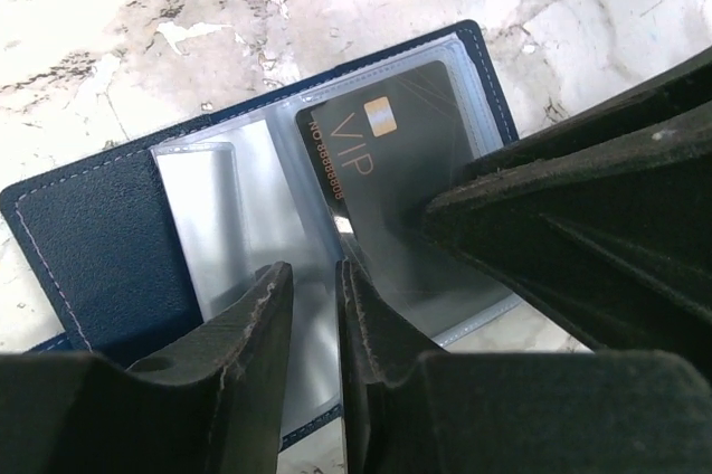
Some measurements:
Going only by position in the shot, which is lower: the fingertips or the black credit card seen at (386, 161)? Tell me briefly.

The fingertips are lower in the shot.

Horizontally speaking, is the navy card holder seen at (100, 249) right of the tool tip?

no

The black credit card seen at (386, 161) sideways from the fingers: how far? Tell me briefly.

Should be 2.3 centimetres right.

